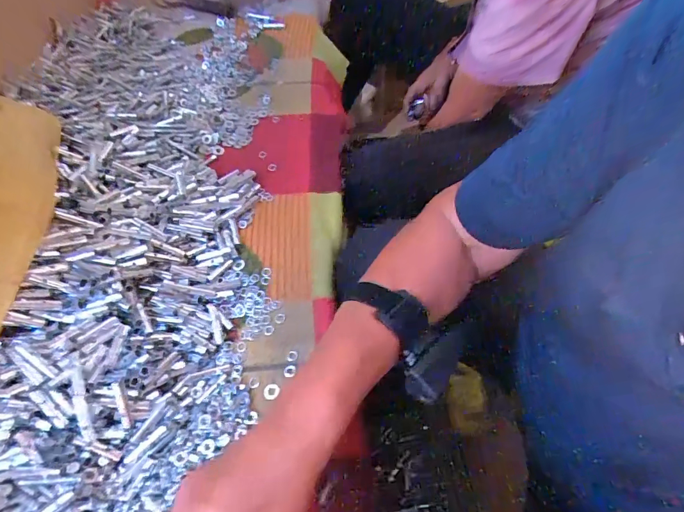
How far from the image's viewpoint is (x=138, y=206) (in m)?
0.520

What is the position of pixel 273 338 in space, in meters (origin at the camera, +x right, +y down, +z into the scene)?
(-0.082, 0.099, 0.466)

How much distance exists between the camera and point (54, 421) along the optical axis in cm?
36.5

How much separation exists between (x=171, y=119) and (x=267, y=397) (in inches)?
18.82

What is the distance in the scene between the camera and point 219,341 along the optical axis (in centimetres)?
46.0

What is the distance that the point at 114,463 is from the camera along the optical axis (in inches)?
14.54

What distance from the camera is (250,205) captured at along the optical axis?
0.572m

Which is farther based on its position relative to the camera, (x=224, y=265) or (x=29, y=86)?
(x=29, y=86)

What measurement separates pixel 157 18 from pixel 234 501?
0.981 meters

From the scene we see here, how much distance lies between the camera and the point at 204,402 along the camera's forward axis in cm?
41.6

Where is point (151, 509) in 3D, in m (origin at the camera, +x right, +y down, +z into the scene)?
(-0.177, 0.235, 0.362)

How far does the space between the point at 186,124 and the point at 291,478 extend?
572 millimetres

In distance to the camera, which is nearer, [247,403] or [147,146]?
[247,403]

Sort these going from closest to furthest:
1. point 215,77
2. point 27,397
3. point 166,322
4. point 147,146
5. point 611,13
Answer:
1. point 27,397
2. point 166,322
3. point 611,13
4. point 147,146
5. point 215,77

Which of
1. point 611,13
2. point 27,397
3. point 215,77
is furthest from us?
point 215,77

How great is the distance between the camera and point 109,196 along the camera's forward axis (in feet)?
1.689

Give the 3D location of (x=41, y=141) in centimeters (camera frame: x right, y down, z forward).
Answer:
(-38.4, -14.6, 49.9)

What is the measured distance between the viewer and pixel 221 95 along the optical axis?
70.9cm

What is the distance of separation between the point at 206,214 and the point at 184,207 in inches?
1.20

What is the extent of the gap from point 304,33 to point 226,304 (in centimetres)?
70.1

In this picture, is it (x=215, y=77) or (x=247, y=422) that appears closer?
(x=247, y=422)

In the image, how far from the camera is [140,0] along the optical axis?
946mm

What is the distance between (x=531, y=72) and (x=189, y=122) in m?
0.527
